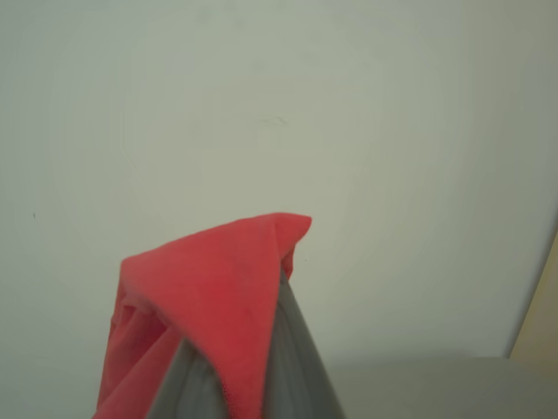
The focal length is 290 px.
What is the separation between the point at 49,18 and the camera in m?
0.43

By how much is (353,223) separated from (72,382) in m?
0.71

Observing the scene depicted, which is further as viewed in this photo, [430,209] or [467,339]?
[467,339]

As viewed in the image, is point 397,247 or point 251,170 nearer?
point 251,170

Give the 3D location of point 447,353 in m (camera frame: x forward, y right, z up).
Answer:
(0.811, 0.489, -0.417)

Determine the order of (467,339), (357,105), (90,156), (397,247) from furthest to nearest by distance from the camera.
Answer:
1. (467,339)
2. (397,247)
3. (357,105)
4. (90,156)

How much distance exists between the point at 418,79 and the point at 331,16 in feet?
0.67

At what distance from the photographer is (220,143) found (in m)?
0.54

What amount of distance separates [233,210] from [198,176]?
96mm

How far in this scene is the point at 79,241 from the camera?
501 millimetres

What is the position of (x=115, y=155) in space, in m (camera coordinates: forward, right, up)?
(0.496, -0.295, 0.098)

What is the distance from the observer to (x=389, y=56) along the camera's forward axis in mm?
545

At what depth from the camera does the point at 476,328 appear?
0.82 m

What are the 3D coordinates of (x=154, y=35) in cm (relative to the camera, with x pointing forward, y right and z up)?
(47.9, -21.1, 29.5)

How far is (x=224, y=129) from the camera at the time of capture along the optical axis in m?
0.54

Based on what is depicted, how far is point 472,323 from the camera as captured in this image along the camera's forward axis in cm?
81.5

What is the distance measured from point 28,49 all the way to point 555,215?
1.21 meters

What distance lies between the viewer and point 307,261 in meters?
0.63

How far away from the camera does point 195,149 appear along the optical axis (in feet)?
1.75

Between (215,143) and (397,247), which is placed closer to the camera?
(215,143)

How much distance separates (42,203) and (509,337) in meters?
1.28

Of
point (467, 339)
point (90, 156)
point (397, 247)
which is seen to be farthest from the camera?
point (467, 339)

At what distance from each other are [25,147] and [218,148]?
1.091 feet
